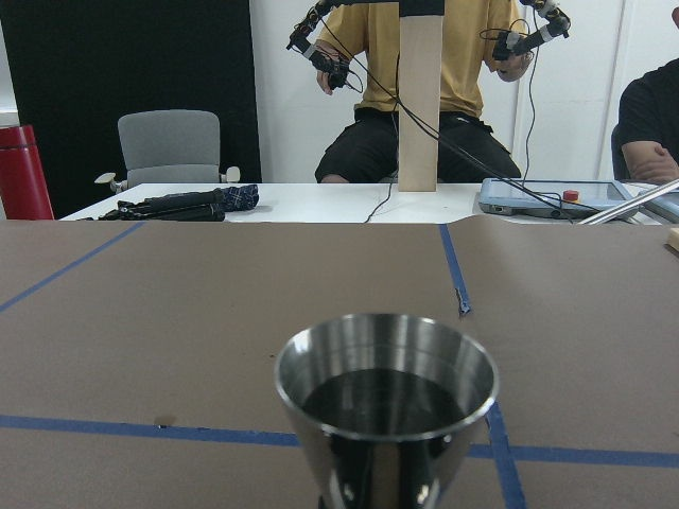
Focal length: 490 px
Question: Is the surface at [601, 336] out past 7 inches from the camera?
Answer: yes

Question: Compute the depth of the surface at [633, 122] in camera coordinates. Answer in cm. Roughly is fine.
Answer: 140 centimeters

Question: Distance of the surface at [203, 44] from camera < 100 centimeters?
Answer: no

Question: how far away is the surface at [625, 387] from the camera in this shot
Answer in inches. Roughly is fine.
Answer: 12 inches

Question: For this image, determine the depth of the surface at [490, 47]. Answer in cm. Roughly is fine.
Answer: 153 centimeters

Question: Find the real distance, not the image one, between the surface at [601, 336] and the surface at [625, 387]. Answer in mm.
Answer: 63 millimeters

